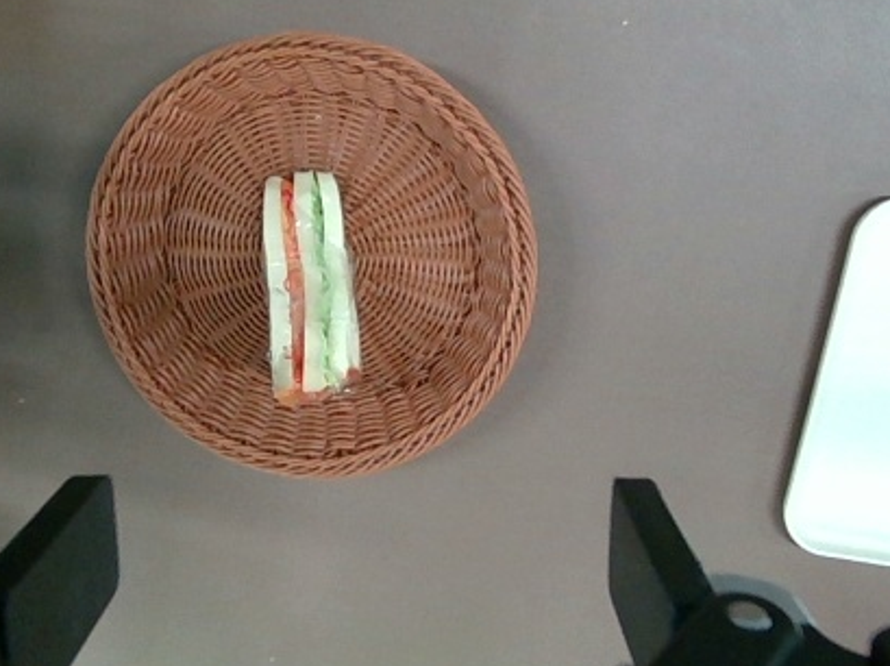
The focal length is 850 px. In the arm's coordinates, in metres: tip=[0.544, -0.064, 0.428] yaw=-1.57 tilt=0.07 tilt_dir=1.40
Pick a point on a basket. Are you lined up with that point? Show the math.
Basket: at (438, 220)
Spot straight below the gripper: (454, 204)
Error right in the image ≈ -0.011 m
Error up in the image ≈ -0.011 m
Image right, in the arm's axes = (cos(yaw), sin(yaw)) = (cos(-1.57), sin(-1.57)) = (0.001, -1.000)
Image up, in the arm's axes = (-sin(yaw), cos(yaw)) = (1.000, 0.001)
Move = error right * image right + error up * image up = -0.011 * (0.001, -1.000) + (-0.011) * (1.000, 0.001) = (-0.011, 0.011) m
Goal = tip + move = (0.544, -0.064) + (-0.011, 0.011) = (0.533, -0.053) m
Length of the move = sqrt((-0.011)^2 + 0.011^2) = 0.016 m
Lined up (within 0.02 m)? 0.016 < 0.02, so yes
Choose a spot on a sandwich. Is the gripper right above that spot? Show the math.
Sandwich: at (312, 316)
Spot straight below the gripper: (454, 204)
Error right in the image ≈ -0.081 m
Error up in the image ≈ -0.055 m
Image right, in the arm's axes = (cos(yaw), sin(yaw)) = (cos(-1.57), sin(-1.57)) = (0.001, -1.000)
Image up, in the arm's axes = (-sin(yaw), cos(yaw)) = (1.000, 0.001)
Move = error right * image right + error up * image up = -0.081 * (0.001, -1.000) + (-0.055) * (1.000, 0.001) = (-0.055, 0.081) m
Goal = tip + move = (0.544, -0.064) + (-0.055, 0.081) = (0.489, 0.017) m
Length of the move = sqrt((-0.055)^2 + 0.081^2) = 0.098 m
Lined up (within 0.02 m)? 0.098 >= 0.02, so no
